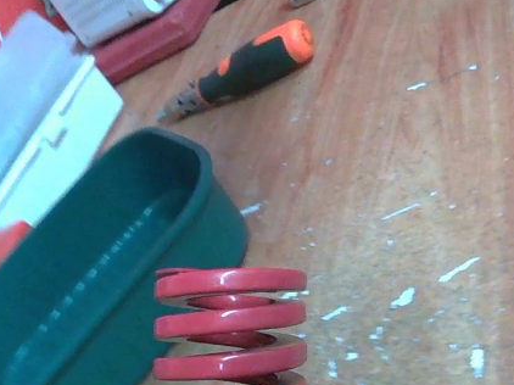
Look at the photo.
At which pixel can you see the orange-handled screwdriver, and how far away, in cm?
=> (242,68), 41.5 cm
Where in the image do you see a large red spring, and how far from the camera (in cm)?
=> (227,368), 7.8 cm
